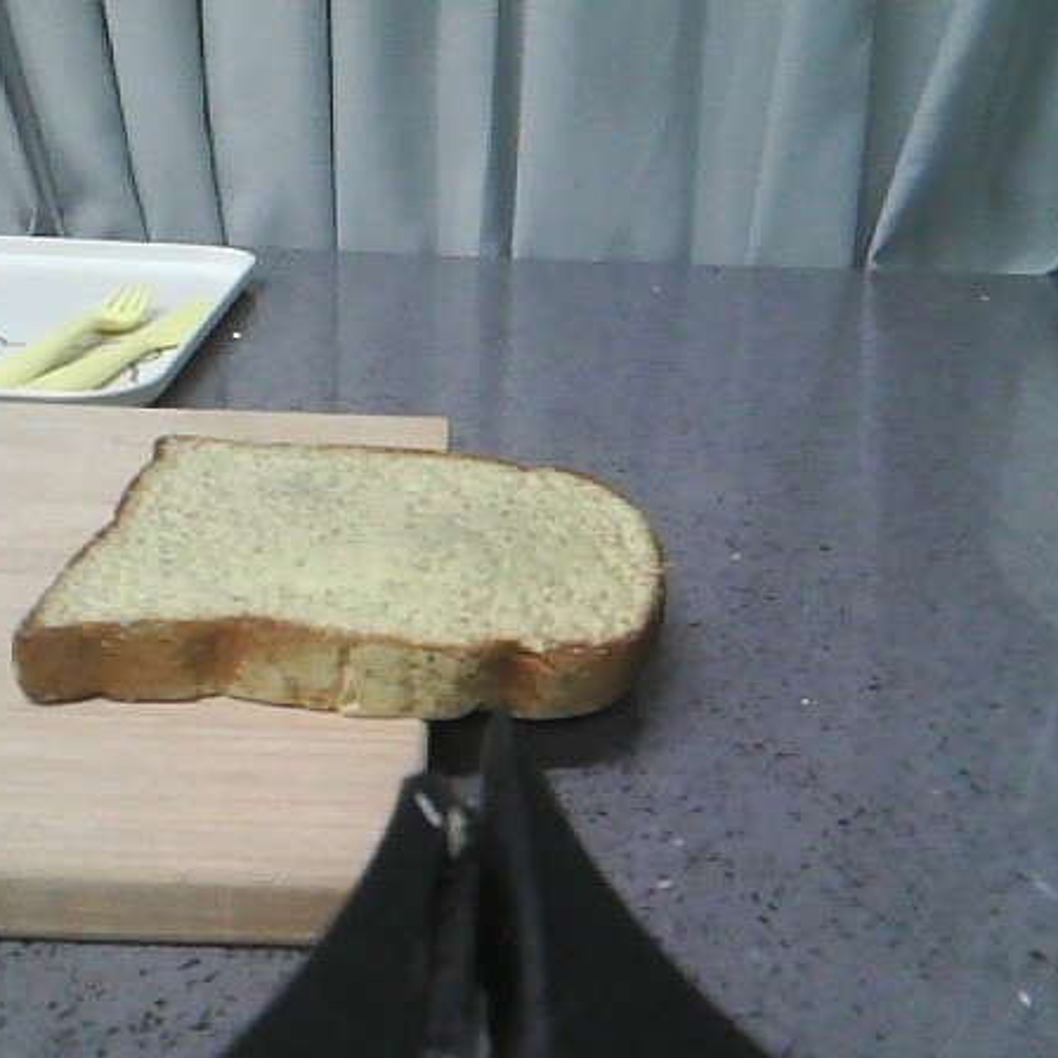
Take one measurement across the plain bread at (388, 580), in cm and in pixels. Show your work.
Real size ≈ 14.3 cm
Edges: (63, 566), (664, 593)
Size in the image = sqrt((664 - 63)^2 + (593 - 566)^2) = 602 px
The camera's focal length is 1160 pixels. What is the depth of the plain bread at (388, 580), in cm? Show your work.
Distance = focal length * real size / size in the image = 1160 * 14.3 / 602 = 27.6 cm
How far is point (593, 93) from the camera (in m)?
0.695
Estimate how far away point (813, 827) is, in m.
0.250
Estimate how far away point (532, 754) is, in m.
0.273
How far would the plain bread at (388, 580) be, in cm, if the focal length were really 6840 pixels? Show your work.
Distance = focal length * real size / size in the image = 6840 * 14.3 / 602 = 162.5 cm
